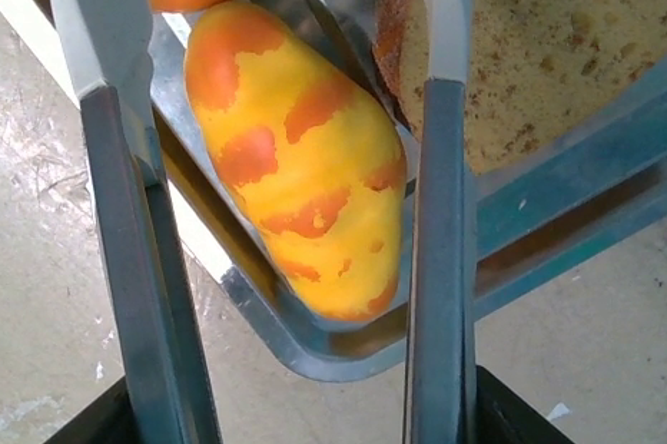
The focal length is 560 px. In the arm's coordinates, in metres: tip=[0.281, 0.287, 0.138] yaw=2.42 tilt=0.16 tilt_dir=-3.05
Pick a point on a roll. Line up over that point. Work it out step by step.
Roll: at (298, 156)
Spot straight below the gripper: (275, 203)
Error right in the image ≈ 0.007 m
Error up in the image ≈ 0.016 m
Image right, in the arm's axes = (cos(yaw), sin(yaw)) = (cos(2.42), sin(2.42)) = (-0.751, 0.661)
Image up, in the arm's axes = (-sin(yaw), cos(yaw)) = (-0.661, -0.751)
Move = error right · image right + error up · image up = 0.007 · (-0.751, 0.661) + 0.016 · (-0.661, -0.751) = (-0.016, -0.007) m
New position = tip + move = (0.281, 0.287) + (-0.016, -0.007) = (0.265, 0.280) m
Distance to move = √((-0.016)² + (-0.007)²) = 0.017 m
Already lined up (within 0.02 m)? 0.017 < 0.02, so yes
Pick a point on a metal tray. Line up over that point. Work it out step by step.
Metal tray: at (327, 361)
Spot straight below the gripper: (275, 203)
Error right in the image ≈ 0.021 m
Error up in the image ≈ -0.086 m
Image right, in the arm's axes = (cos(yaw), sin(yaw)) = (cos(2.42), sin(2.42)) = (-0.751, 0.661)
Image up, in the arm's axes = (-sin(yaw), cos(yaw)) = (-0.661, -0.751)
Move = error right · image right + error up · image up = 0.021 · (-0.751, 0.661) + (-0.086) · (-0.661, -0.751) = (0.041, 0.078) m
New position = tip + move = (0.281, 0.287) + (0.041, 0.078) = (0.322, 0.365) m
Distance to move = √(0.041² + 0.078²) = 0.088 m
Already lined up (within 0.02 m)? 0.088 ≥ 0.02, so no
